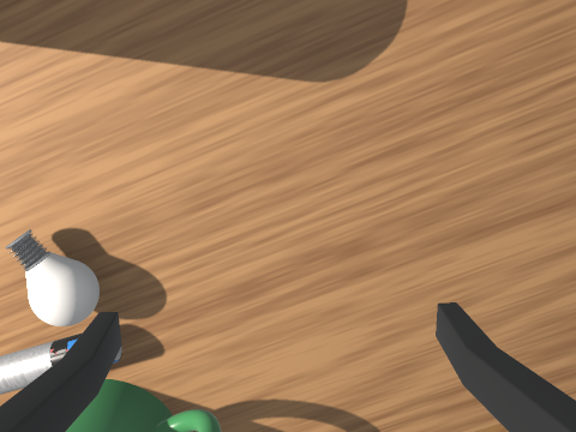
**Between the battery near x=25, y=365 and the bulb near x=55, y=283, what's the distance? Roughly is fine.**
About 5 cm

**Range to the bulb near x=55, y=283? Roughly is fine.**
About 24 cm

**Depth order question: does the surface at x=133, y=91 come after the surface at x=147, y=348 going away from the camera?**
No

